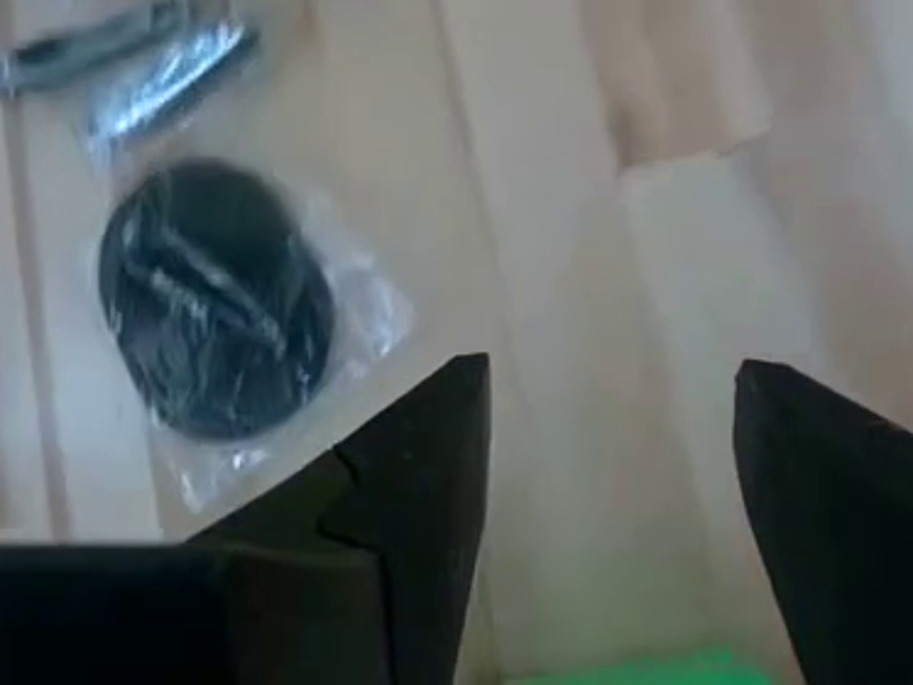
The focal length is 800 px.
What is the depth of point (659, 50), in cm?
23.9
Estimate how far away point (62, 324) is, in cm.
28.2
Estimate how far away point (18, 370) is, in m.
0.28
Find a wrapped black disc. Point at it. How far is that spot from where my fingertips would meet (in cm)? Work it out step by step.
Where the fingertips would meet: at (613, 383), depth ≈ 10.9 cm
Wrapped black disc: at (219, 304), depth ≈ 25.3 cm
Ahead = object depth - fingertip depth = 25.3 - 10.9 = 14.4 cm
Right of the fingertips ≈ -11.1 cm
Down from the fingertips ≈ 0.0 cm
Distance = √(ahead² + right² + down²) = √(14.4² + (-11.1)² + 0.0²) = 18.2 cm
